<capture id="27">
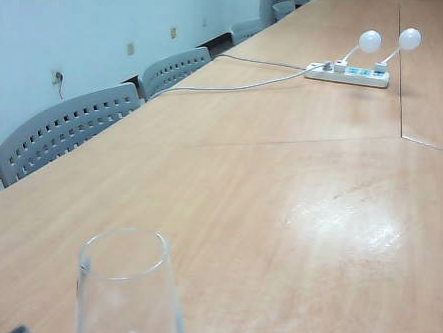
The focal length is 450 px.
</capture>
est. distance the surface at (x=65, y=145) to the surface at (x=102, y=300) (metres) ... 0.842
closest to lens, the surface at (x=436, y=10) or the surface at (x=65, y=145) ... surface at (x=65, y=145)
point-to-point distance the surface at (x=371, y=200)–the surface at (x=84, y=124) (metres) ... 0.716
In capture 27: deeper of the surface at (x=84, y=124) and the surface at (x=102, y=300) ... surface at (x=84, y=124)
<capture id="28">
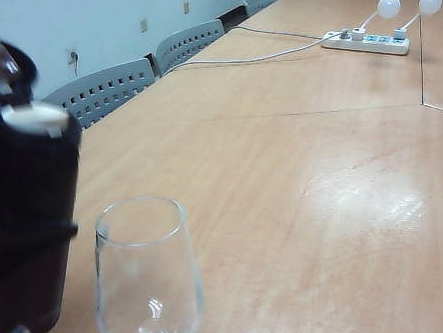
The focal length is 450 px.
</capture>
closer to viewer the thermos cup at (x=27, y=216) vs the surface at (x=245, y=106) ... thermos cup at (x=27, y=216)
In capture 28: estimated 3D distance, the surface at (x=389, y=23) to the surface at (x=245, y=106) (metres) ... 1.096
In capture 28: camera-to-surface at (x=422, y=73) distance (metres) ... 1.296
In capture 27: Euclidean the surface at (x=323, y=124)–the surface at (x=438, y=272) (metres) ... 0.599
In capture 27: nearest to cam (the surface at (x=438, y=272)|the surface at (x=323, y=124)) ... surface at (x=438, y=272)
